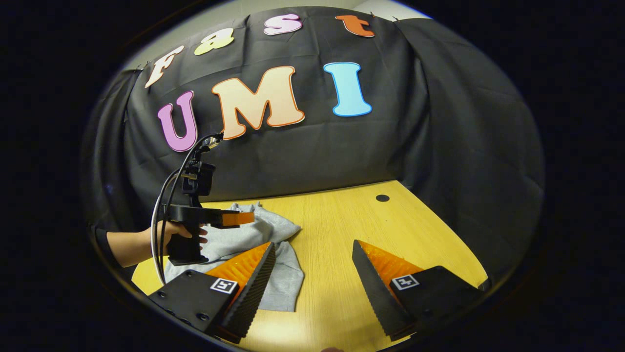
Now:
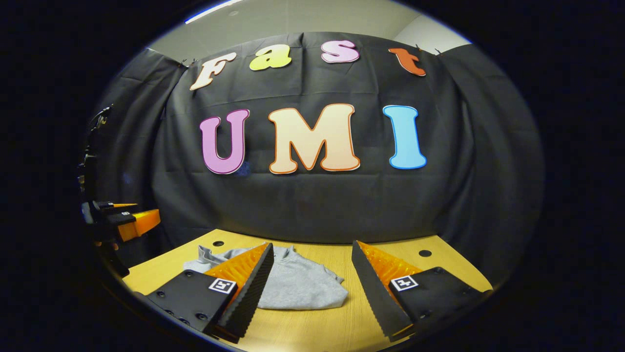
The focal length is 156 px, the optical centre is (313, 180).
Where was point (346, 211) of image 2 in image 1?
[298, 162]
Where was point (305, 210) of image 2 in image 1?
[261, 166]
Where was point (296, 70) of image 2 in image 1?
[238, 46]
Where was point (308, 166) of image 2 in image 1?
[256, 126]
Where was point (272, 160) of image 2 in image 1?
[222, 128]
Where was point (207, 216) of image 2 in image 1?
[182, 193]
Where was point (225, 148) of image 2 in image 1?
[181, 127]
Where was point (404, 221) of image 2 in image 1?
[357, 166]
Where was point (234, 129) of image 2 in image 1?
[184, 110]
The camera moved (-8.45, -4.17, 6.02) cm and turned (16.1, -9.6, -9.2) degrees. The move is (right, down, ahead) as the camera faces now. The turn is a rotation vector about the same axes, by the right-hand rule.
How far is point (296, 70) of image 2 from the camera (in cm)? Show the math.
Same point in image 1: (238, 46)
Lens distortion: too large to triangulate
Depth by eye ~ 57.6 cm
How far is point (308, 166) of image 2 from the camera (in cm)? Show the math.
Same point in image 1: (256, 126)
Lens distortion: too large to triangulate
Depth by eye ~ 61.0 cm
